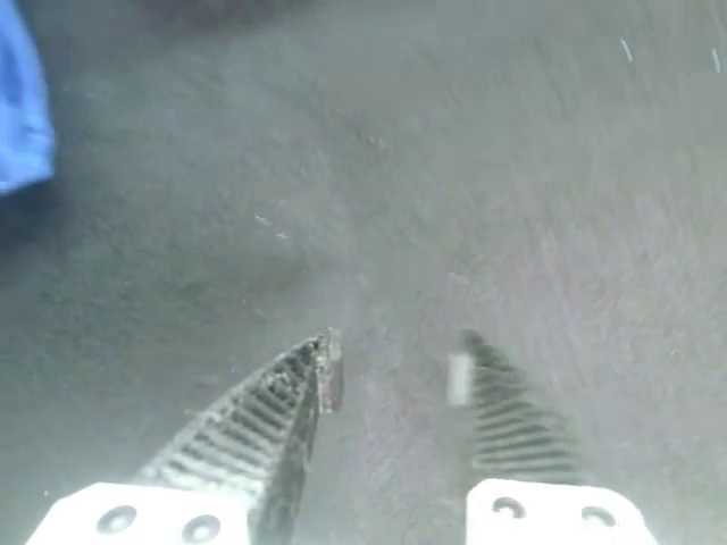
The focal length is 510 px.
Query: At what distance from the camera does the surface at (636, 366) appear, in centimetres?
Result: I'd estimate 19.2 cm.
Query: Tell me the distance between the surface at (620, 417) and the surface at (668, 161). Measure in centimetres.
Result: About 9.6 cm apart.
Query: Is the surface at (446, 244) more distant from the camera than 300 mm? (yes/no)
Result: No
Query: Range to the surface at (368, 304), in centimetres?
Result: Close to 18.7 cm.
